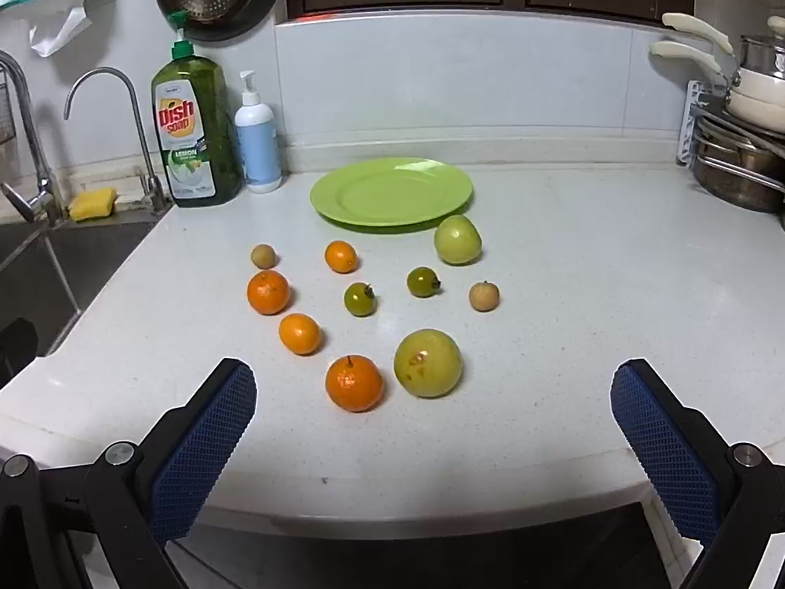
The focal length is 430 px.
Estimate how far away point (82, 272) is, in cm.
62.6
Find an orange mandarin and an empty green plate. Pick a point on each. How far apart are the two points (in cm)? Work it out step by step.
Orange mandarin: pixel (353, 383), depth ~ 27.7 cm
Empty green plate: pixel (392, 194), depth ~ 60.3 cm
Gap across the image ~ 15.6 cm
Depth gap = 60.3 - 27.7 = 32.6 cm
Total distance = sqrt(gap across the image**2 + depth gap**2) = sqrt(15.6**2 + 32.6**2) = 36.1 cm
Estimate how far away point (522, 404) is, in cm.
29.6
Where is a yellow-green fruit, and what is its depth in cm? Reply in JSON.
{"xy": [428, 362], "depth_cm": 28.4}
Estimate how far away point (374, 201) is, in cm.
58.3
